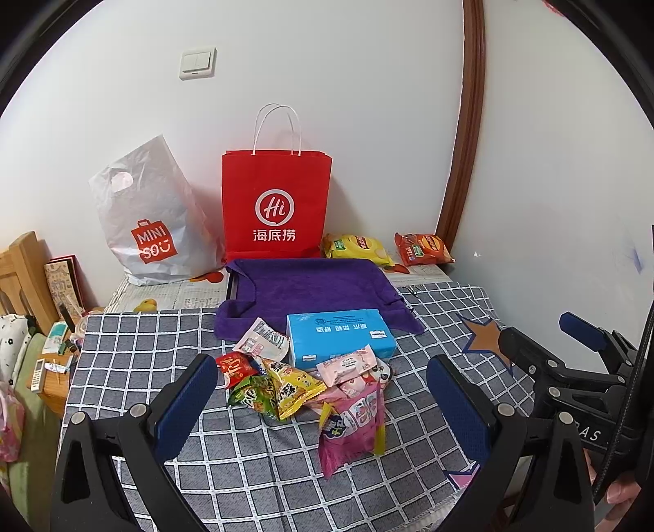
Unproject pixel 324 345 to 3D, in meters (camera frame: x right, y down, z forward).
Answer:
(0.003, 0.085, 0.345)

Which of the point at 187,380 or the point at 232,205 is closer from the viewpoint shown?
the point at 187,380

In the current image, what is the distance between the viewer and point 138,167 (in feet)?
1.03

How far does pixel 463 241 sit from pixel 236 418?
32.24 inches

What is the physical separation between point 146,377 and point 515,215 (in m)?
0.90

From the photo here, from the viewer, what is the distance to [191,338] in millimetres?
377

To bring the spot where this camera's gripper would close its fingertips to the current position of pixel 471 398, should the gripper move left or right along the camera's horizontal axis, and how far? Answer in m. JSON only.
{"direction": "right", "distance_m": 0.054}

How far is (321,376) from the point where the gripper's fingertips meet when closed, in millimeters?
206

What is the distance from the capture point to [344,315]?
0.40 meters

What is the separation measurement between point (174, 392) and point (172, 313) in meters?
0.40

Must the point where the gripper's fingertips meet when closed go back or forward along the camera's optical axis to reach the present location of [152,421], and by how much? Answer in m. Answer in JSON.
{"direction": "back", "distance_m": 0.072}

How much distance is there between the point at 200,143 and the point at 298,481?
692mm

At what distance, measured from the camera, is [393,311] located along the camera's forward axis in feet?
1.49

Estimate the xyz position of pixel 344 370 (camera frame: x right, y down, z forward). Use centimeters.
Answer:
(2.8, 10.8, 30.3)

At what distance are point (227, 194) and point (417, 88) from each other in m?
0.61

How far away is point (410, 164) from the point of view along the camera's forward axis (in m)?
0.67

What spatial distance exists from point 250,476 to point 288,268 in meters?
0.44

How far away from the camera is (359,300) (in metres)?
0.52

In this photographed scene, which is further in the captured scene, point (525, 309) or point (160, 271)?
point (525, 309)

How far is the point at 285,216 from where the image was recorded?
532 millimetres

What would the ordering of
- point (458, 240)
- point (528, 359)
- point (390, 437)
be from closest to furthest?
1. point (528, 359)
2. point (390, 437)
3. point (458, 240)

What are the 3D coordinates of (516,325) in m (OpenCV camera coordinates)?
(0.545, 0.115, 0.547)

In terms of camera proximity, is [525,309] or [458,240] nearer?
[525,309]

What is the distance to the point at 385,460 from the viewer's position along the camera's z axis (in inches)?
9.99

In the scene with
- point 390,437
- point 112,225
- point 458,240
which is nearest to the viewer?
point 390,437

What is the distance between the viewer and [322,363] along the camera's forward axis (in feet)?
1.11

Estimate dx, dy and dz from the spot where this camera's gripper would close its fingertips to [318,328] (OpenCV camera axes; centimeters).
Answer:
(-0.5, 3.0, 23.6)
